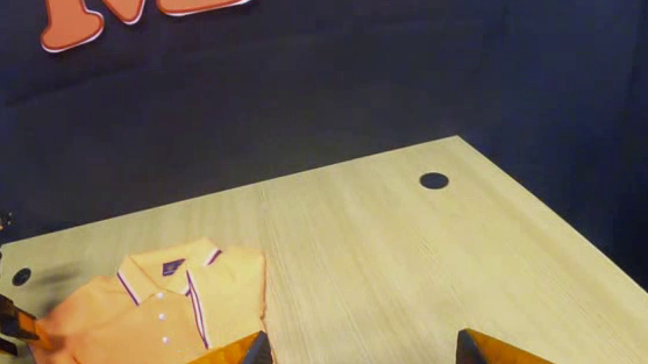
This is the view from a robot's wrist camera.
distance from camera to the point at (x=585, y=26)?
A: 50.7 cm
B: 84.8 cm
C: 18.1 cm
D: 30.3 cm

A

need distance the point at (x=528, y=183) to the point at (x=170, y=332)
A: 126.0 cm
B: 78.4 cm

B

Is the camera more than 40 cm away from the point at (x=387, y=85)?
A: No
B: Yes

B

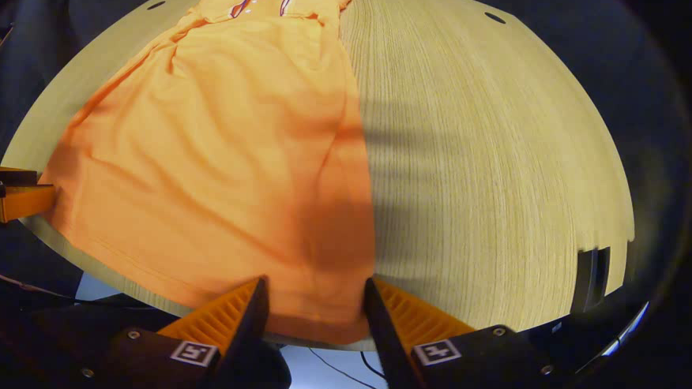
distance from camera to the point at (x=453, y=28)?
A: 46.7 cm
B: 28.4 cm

B

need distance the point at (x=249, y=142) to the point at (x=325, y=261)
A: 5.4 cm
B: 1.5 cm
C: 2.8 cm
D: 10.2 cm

D

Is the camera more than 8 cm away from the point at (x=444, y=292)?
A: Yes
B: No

A

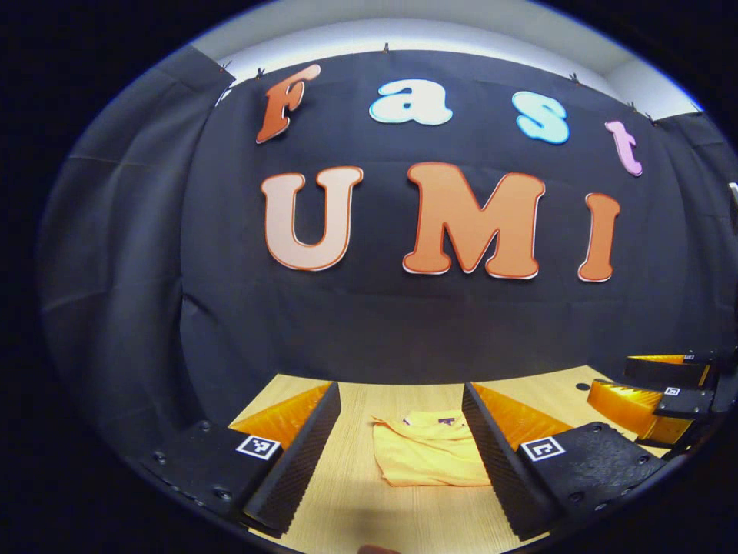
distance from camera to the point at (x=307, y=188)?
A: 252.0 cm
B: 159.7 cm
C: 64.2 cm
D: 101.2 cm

C

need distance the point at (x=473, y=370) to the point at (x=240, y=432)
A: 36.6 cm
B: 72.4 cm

B

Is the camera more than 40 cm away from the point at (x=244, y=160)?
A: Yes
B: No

A

